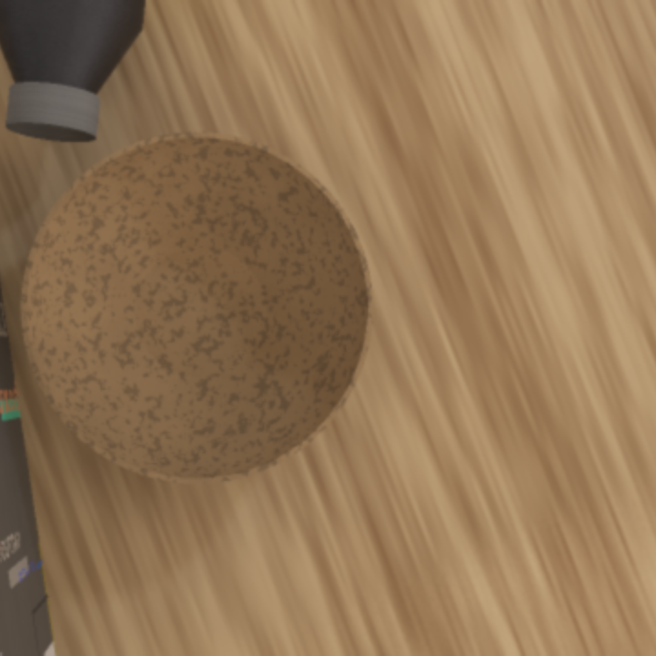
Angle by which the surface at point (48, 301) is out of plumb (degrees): 34
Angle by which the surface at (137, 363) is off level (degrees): 34
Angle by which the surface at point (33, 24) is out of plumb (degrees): 58
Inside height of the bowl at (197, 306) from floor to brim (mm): 35
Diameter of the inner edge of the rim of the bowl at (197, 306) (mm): 109
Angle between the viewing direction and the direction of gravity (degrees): 5
